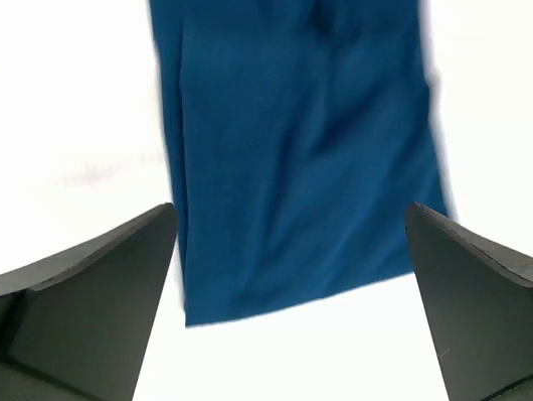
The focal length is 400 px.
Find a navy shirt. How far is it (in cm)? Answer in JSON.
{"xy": [292, 101], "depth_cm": 27.3}
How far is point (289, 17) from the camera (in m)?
0.27
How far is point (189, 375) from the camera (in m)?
0.28
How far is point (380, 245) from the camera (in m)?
0.29
